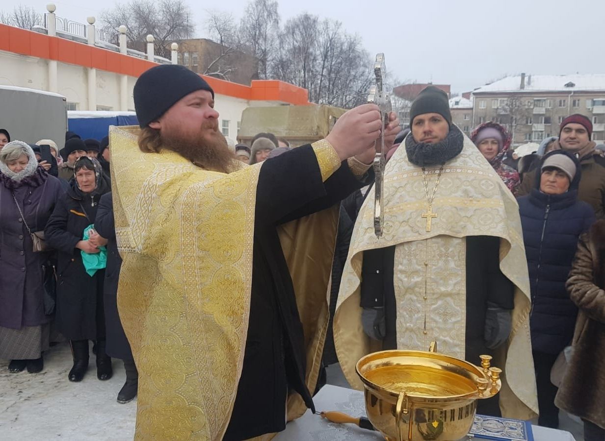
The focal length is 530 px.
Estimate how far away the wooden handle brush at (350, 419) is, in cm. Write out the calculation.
Edge pixels: (319, 413), (372, 424)
True size across the view: about 18.3 cm
Size in the image = sqrt((372 - 319)^2 + (424 - 413)^2) = 54 px
Distance = focal length * true size / size in the image = 530 * 18.3 / 54 = 179.6 cm
